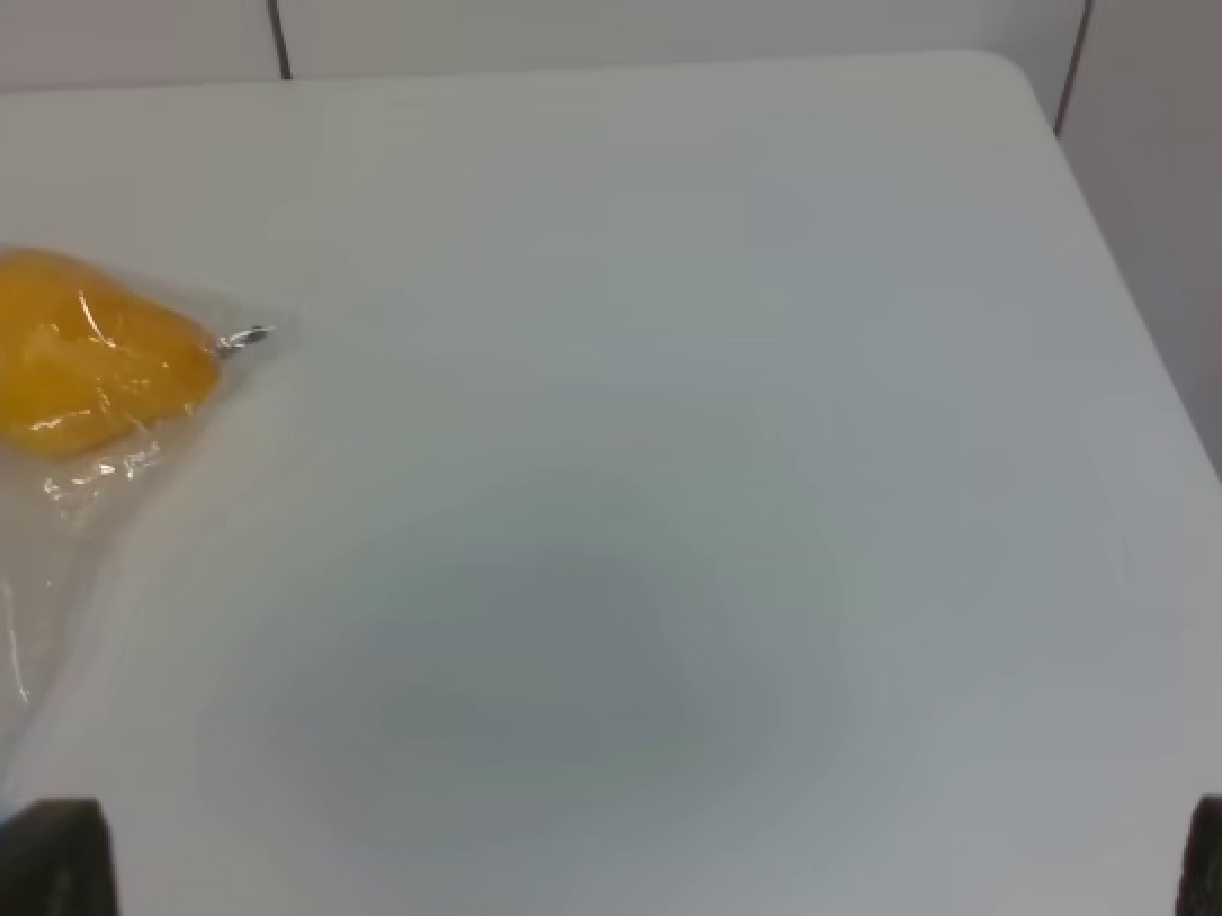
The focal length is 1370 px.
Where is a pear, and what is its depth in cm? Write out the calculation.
Pixel: (73, 352)
Edge pixels: (24, 448), (115, 280)
Size in pixels = sqrt((115 - 24)^2 + (448 - 280)^2) = 191 px
True size: about 6.9 cm
Depth = focal length * true size / size in pixels = 1370 * 6.9 / 191 = 49.5 cm
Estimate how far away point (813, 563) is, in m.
0.447
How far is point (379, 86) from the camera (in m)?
0.627
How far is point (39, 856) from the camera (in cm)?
10.2
